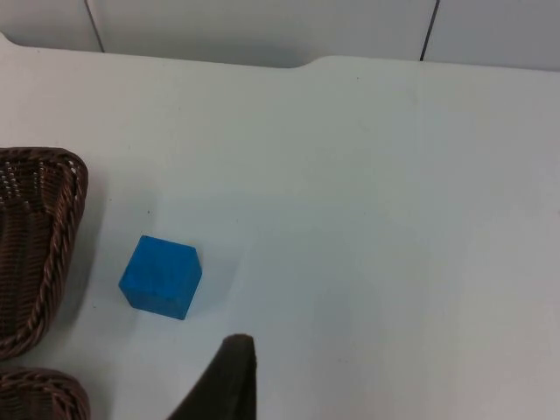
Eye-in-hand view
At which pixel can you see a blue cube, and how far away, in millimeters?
(159,276), 435 mm
